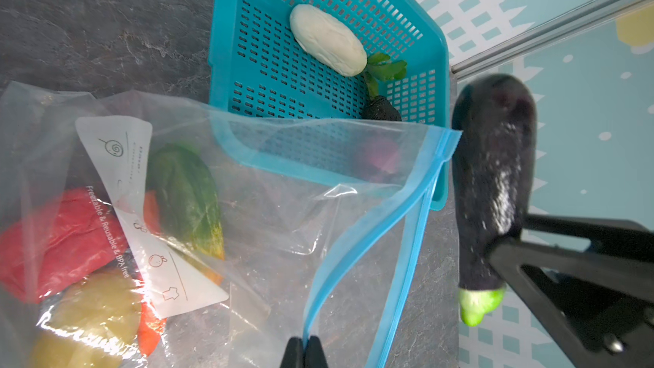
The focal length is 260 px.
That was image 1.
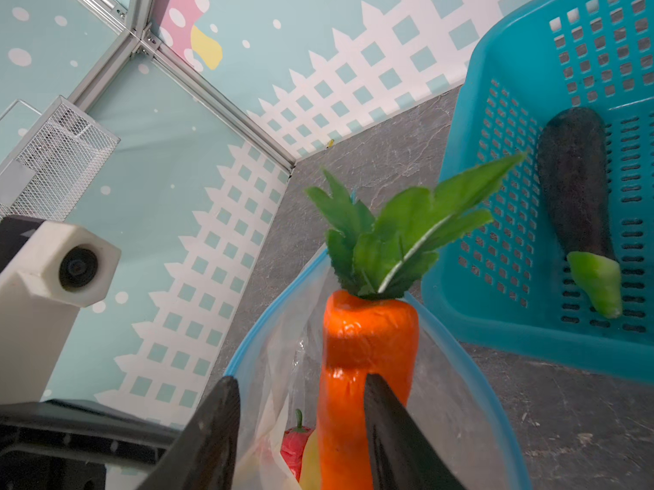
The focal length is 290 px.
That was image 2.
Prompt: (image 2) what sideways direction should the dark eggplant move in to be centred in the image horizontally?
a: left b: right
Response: a

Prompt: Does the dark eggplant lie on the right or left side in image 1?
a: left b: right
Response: b

